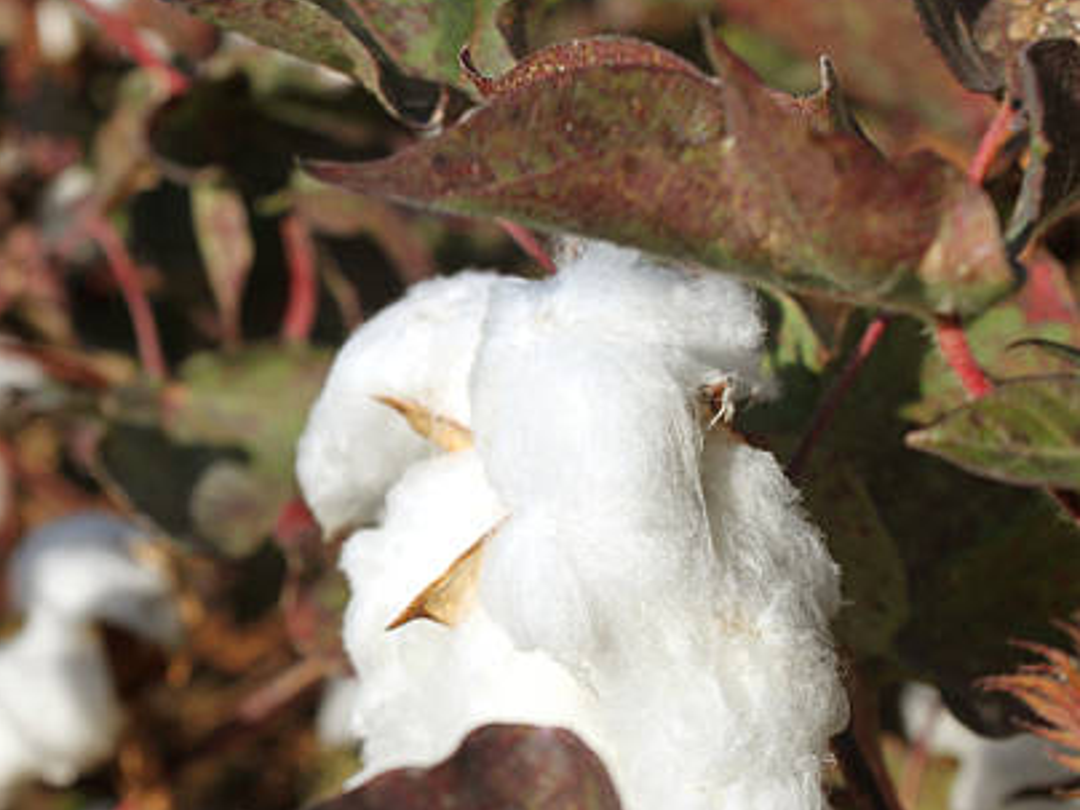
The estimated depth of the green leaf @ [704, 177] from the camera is 32.3 cm.
